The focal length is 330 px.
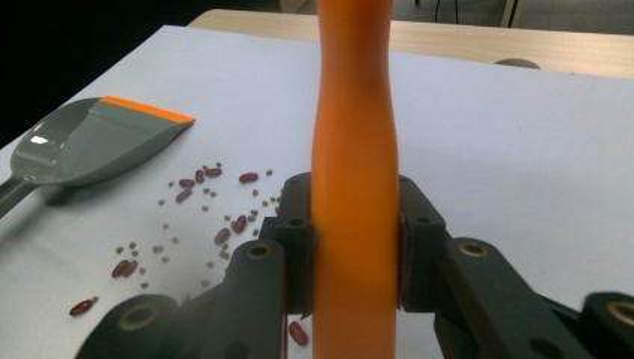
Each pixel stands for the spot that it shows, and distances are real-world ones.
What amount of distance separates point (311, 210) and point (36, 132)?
44.1cm

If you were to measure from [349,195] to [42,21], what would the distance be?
2.942ft

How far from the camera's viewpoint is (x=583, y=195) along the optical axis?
0.733 ft

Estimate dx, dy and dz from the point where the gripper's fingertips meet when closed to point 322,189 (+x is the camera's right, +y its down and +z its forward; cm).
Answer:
(-0.7, -0.4, -3.0)

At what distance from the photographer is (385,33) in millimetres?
81

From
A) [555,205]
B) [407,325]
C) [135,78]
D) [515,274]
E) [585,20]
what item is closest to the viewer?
[515,274]

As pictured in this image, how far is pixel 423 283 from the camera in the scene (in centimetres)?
7.8

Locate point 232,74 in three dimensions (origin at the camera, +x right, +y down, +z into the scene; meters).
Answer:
(-0.108, -0.135, 0.418)

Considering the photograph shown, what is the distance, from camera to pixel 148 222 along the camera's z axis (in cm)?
29.3

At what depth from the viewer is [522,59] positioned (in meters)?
0.348

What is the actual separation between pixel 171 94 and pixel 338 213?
0.406 meters

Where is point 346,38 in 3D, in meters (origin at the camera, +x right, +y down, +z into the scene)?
(0.007, -0.034, 0.078)

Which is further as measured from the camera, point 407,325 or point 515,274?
point 407,325

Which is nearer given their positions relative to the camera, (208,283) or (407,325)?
(407,325)

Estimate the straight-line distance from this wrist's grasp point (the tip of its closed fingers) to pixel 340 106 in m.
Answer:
0.040

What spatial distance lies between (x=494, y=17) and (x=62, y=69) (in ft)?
5.191

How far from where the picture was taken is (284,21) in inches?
20.05

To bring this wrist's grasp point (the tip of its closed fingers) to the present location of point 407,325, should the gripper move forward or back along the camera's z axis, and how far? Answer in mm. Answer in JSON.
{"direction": "forward", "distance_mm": 85}

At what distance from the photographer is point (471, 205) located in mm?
237

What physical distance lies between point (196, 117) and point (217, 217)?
0.503 feet

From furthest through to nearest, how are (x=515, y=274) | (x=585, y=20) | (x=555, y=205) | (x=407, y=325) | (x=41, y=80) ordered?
(x=585, y=20), (x=41, y=80), (x=555, y=205), (x=407, y=325), (x=515, y=274)

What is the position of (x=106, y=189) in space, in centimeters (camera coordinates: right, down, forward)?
(-21.6, 1.1, 33.3)

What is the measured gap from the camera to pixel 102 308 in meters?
0.249

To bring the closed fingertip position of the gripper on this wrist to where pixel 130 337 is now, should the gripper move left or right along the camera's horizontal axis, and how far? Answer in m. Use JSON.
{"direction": "left", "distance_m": 0.039}

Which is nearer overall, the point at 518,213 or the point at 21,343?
the point at 518,213

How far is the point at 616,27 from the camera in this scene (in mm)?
1246

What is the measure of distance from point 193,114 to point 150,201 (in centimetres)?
12.2
